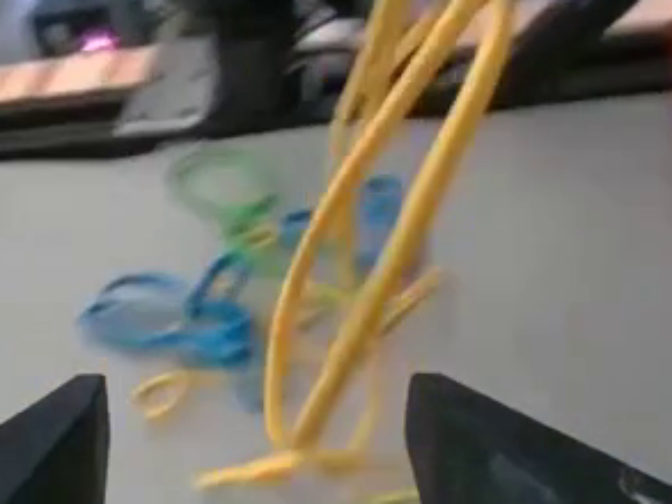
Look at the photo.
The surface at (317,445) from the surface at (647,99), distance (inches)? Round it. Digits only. 12
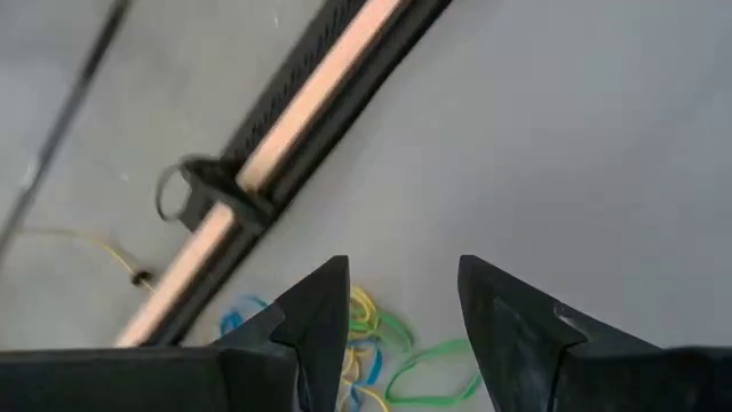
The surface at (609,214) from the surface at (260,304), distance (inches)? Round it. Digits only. 10
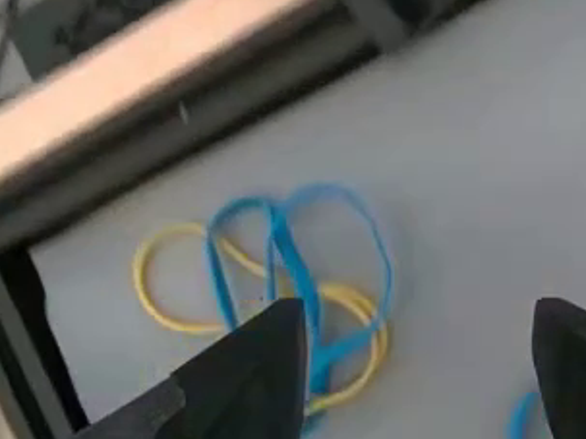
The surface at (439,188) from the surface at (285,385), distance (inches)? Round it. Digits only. 4
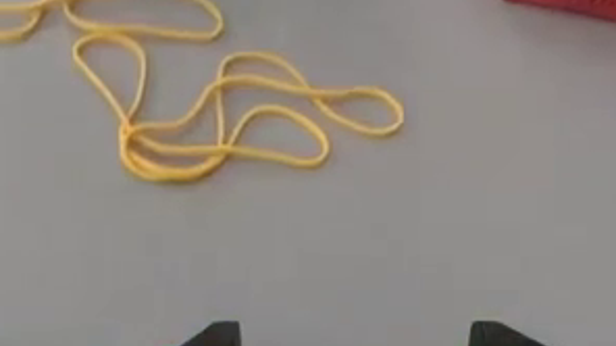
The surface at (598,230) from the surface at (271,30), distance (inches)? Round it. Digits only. 7
